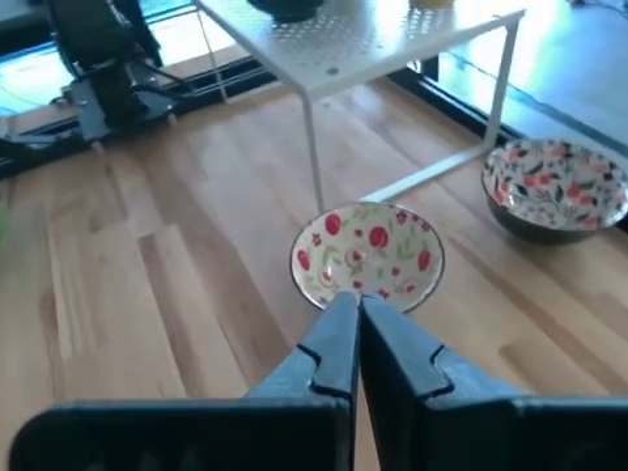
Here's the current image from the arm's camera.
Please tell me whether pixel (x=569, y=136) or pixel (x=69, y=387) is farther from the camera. Pixel (x=569, y=136)
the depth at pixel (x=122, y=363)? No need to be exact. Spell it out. Thirty-six centimetres
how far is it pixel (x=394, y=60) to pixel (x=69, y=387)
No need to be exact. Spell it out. Thirty-eight centimetres
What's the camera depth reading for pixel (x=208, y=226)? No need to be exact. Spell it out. Forty-six centimetres
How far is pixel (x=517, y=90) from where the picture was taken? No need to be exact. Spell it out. Two hundred fourteen centimetres
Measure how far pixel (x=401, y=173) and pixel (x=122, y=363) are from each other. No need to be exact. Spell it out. Thirty-four centimetres
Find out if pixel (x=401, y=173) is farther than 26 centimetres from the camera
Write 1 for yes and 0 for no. 1
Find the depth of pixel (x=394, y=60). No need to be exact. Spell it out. Thirty-five centimetres
